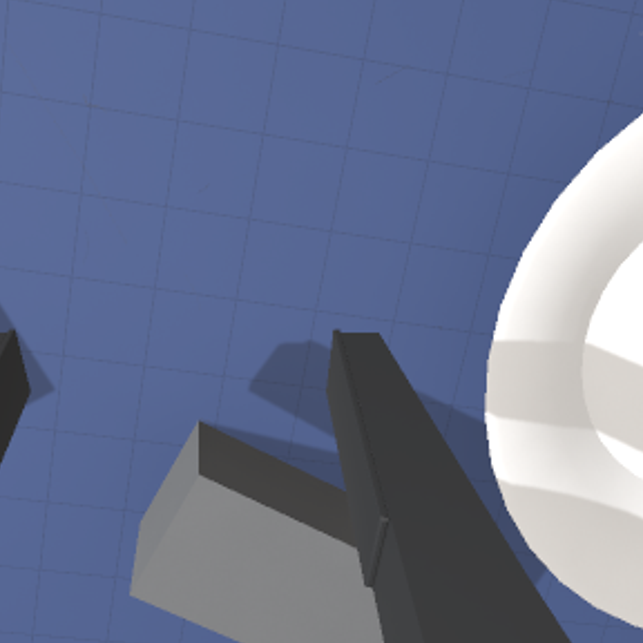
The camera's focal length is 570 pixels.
**What depth does the camera see the block at pixel (262, 561) at? [cm]**
12.9 centimetres

**Tell me the depth offset from the surface at (132, 59) to the surface at (561, 398). [cm]**
3.7 centimetres

**Say how far the surface at (630, 543) is from the surface at (132, 59). [cm]**
16.9 centimetres

**The surface at (52, 387) further away than the surface at (630, 543)? Write 1 for yes and 0 for no.**
0

**Roughly how far is the surface at (561, 398) from the block at pixel (262, 561) in the actual scene? [cm]**
8.1 centimetres

**Where along the depth axis is the surface at (603, 141), counting from the camera? [cm]**
14.6 centimetres

**Find out if the surface at (108, 583) is farther than 30 centimetres from the camera
Write 1 for yes and 0 for no.**
0

